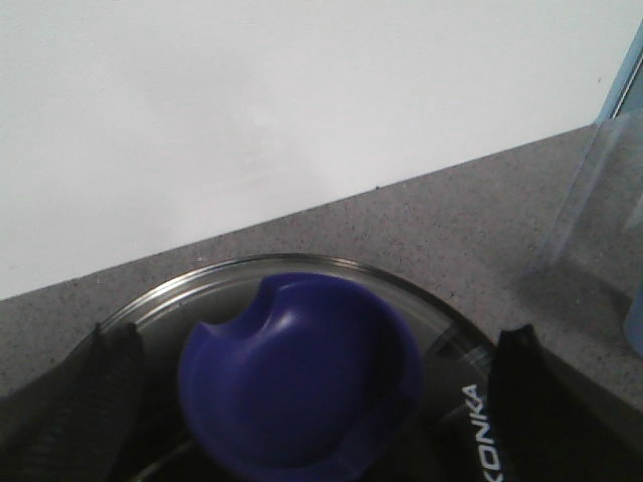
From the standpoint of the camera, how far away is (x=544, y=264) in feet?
1.479

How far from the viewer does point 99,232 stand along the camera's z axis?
1.229 ft

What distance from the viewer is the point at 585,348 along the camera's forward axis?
37.9cm

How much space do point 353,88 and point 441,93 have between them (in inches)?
4.22

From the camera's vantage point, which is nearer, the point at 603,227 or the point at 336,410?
the point at 336,410

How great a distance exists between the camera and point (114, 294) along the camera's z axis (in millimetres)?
380

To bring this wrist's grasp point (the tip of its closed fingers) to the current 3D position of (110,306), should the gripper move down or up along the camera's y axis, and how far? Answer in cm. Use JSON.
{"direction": "down", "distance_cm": 3.1}

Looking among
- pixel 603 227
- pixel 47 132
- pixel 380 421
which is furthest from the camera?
pixel 603 227

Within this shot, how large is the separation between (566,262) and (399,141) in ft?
0.622

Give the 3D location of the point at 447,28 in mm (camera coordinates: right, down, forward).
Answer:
(109, -167, 433)

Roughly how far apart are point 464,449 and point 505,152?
1.615ft

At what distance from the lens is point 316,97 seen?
0.404m

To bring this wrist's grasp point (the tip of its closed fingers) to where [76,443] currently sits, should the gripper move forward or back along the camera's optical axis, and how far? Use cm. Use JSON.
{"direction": "back", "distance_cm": 3.5}

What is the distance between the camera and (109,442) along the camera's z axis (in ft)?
0.306

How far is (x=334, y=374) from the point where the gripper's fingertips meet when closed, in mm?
17

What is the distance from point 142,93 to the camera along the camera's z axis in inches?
12.95

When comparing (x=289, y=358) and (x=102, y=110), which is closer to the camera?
(x=289, y=358)

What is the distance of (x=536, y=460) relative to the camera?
0.304 ft

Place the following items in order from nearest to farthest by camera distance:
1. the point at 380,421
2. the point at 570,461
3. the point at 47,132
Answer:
the point at 570,461 → the point at 380,421 → the point at 47,132

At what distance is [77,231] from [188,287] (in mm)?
207

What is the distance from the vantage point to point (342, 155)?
458 mm

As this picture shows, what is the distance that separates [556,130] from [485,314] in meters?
0.344

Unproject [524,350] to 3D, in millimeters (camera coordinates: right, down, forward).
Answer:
(40, 26, 99)

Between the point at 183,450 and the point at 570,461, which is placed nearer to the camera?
the point at 570,461

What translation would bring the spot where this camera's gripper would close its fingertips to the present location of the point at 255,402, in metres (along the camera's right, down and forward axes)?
(-0.016, 0.012, 0.007)

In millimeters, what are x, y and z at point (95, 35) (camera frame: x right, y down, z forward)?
(-134, -110, 297)

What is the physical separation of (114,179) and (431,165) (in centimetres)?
32.7
